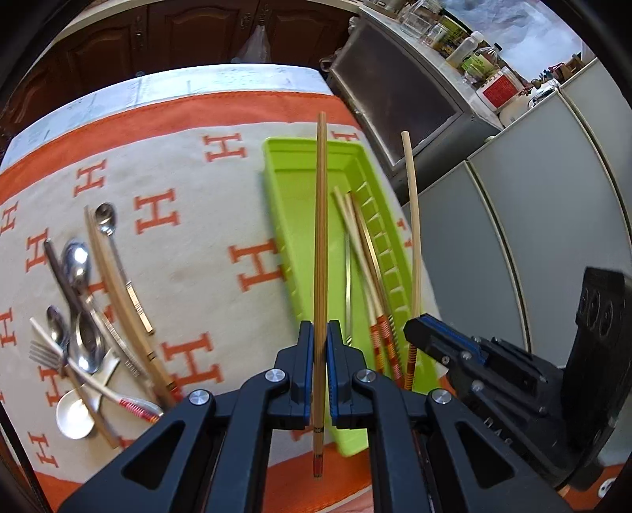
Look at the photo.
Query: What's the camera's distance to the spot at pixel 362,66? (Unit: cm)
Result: 62.2 cm
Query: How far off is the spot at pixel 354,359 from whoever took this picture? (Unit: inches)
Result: 3.6 in
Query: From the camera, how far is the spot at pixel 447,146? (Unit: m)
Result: 0.509 m
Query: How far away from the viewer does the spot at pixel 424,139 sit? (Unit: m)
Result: 0.537 m
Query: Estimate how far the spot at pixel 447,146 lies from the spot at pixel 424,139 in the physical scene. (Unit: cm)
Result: 6.5 cm
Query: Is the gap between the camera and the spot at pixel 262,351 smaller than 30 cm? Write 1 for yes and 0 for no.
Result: 1
